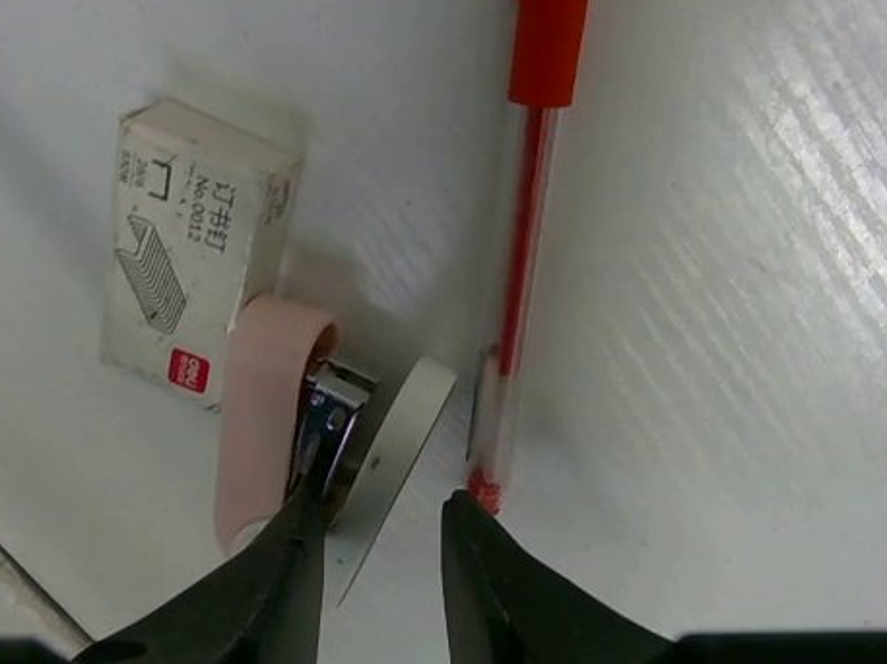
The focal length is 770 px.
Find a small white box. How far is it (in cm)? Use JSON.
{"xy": [202, 189], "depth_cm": 13.7}
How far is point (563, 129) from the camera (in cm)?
12.7
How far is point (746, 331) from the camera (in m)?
0.134
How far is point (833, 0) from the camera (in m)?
0.109
